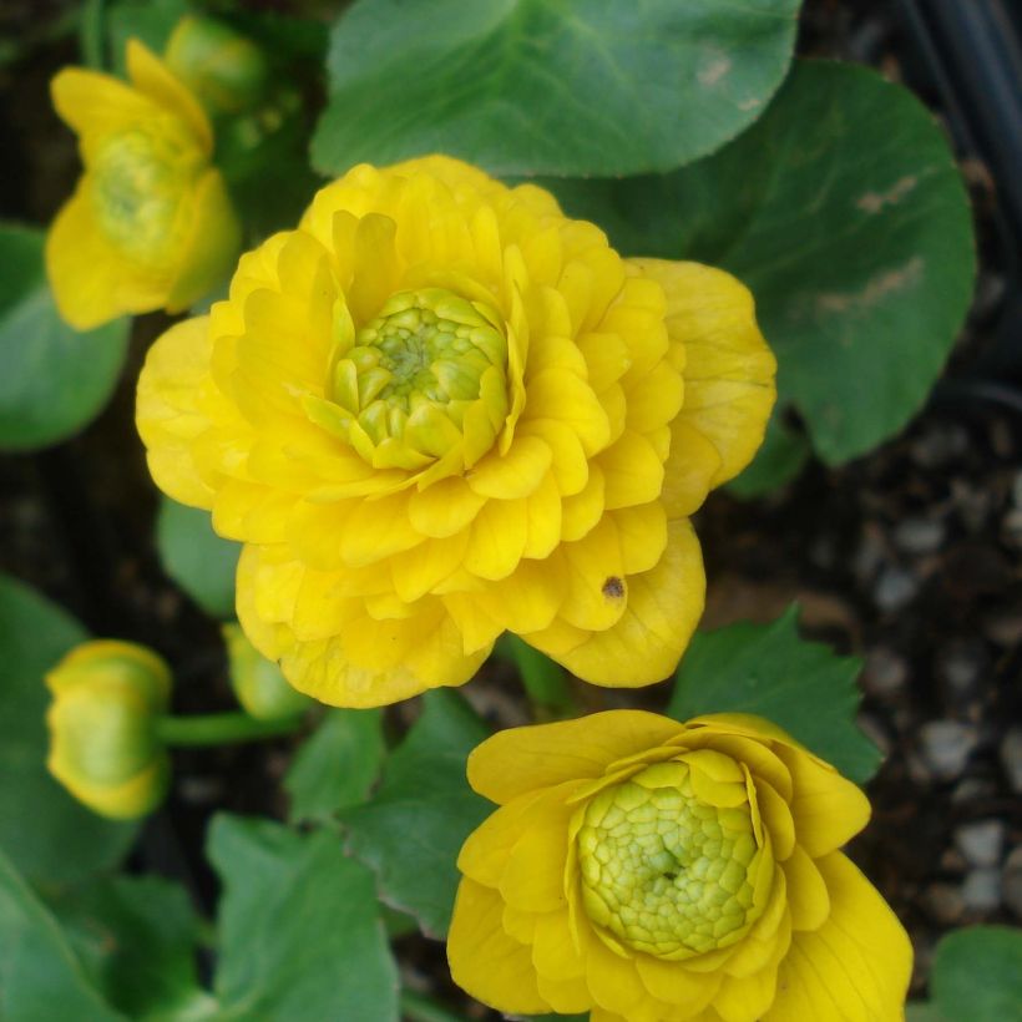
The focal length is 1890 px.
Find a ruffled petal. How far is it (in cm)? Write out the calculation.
Position in the image: (716, 362)
Edge pixels: (696, 264), (740, 469)
Size in pixels = √((740 − 696)² + (469 − 264)²) = 210 px
True size ≈ 1.3 cm
Depth = focal length × true size / size in pixels = 1890 × 1.3 / 210 = 11.7 cm
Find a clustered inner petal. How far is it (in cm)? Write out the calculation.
Position in the image: (667, 864)
Edge pixels: (605, 789), (734, 941)
Size in pixels = √((734 − 605)² + (941 − 789)²) = 199 px
True size ≈ 1.2 cm
Depth = focal length × true size / size in pixels = 1890 × 1.2 / 199 = 11.4 cm
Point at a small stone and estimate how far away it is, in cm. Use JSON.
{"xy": [947, 747], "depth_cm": 16.2}
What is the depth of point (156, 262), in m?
0.15
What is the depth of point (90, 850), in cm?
18.9
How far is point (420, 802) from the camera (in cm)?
13.7
